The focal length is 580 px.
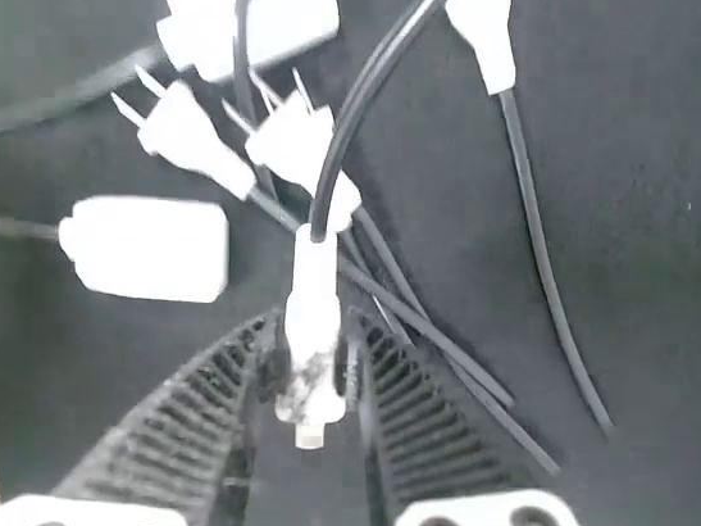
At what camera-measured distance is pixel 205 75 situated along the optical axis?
0.634 feet

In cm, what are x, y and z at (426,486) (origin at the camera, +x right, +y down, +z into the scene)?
(1.1, 3.2, 8.6)

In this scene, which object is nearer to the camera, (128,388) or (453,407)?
(453,407)

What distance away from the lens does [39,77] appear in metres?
0.208

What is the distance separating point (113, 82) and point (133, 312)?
0.282 feet

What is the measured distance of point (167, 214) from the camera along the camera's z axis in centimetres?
20.3

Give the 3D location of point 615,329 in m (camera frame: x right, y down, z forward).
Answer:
(0.099, 0.025, 0.221)

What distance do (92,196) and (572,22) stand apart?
182mm

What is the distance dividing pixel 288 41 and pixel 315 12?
1.3cm

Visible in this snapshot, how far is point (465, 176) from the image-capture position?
0.211 meters

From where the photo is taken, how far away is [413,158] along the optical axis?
0.211m

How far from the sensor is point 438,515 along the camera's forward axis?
77mm

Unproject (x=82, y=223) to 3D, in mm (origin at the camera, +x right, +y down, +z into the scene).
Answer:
(-93, -14, 200)

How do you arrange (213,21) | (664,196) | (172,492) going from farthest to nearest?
1. (664,196)
2. (213,21)
3. (172,492)

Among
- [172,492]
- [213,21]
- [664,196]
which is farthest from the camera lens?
[664,196]

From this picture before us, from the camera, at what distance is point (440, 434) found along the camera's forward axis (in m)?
0.094

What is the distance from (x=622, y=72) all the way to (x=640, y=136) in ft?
0.076

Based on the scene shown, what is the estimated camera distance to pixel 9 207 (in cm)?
21.8

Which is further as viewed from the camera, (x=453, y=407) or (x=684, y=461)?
(x=684, y=461)

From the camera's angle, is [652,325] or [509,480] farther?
[652,325]

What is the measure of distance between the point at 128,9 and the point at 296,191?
8.6 centimetres

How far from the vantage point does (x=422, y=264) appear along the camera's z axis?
0.717 feet

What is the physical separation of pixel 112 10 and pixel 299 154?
0.086m
